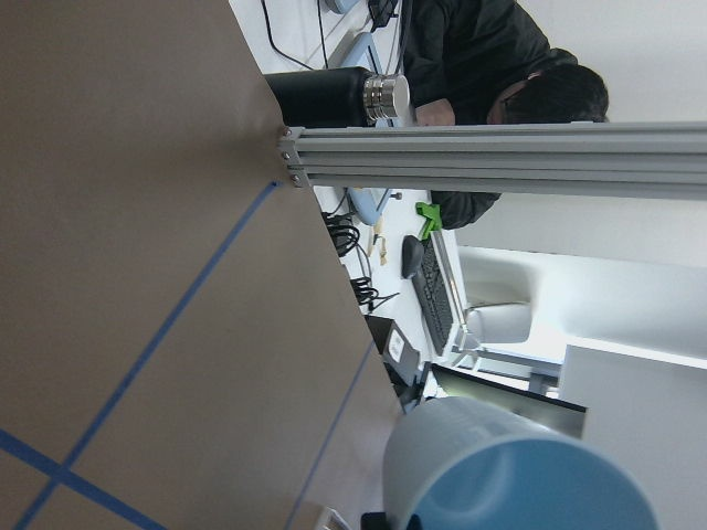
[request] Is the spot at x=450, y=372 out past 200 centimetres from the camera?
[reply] nope
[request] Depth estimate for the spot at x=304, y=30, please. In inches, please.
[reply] 30.8 inches
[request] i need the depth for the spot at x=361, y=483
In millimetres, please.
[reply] 928 millimetres
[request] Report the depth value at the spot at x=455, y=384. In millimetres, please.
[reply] 1141 millimetres
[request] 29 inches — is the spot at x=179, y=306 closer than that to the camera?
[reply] yep
